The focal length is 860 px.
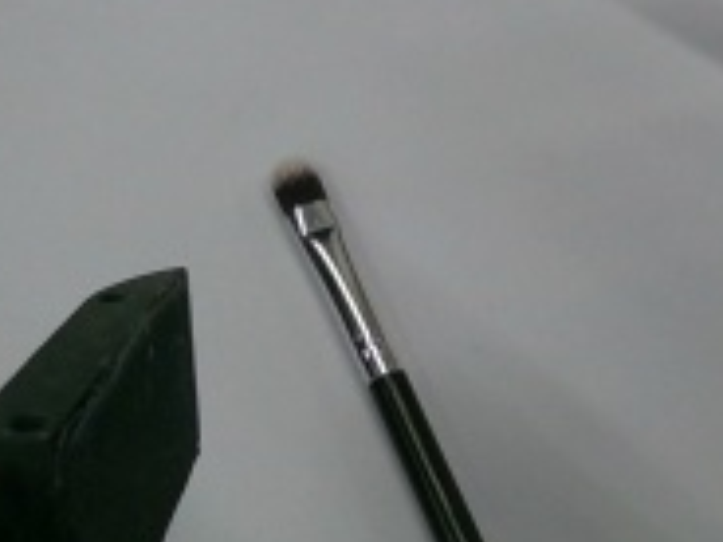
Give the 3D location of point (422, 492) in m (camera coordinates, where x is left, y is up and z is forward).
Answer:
(-0.011, -0.038, 0.147)

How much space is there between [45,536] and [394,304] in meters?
0.10

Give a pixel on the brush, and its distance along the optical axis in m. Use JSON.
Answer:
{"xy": [410, 430], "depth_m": 0.152}

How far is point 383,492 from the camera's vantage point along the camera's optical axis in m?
0.15

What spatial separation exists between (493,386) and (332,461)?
0.03 m

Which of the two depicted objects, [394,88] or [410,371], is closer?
[410,371]

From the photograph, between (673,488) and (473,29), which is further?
(473,29)

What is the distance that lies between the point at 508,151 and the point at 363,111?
33 millimetres

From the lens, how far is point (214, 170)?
18.5 centimetres

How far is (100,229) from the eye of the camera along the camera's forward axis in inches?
7.05

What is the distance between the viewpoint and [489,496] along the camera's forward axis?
0.484ft

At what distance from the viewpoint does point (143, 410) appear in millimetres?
84

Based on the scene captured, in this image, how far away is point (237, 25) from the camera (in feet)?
0.67

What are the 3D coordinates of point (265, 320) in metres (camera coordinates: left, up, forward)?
(0.018, -0.010, 0.167)

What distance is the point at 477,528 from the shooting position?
145mm

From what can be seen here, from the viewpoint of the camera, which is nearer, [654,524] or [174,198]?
[654,524]

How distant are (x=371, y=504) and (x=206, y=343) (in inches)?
1.76

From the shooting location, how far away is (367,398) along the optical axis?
15.8 cm
